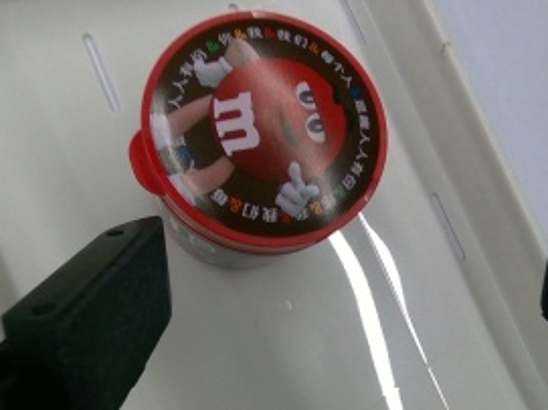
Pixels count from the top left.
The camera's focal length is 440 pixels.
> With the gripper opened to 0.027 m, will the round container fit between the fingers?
No.
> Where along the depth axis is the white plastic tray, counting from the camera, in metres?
0.193 m.
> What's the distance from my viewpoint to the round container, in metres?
0.109 m.
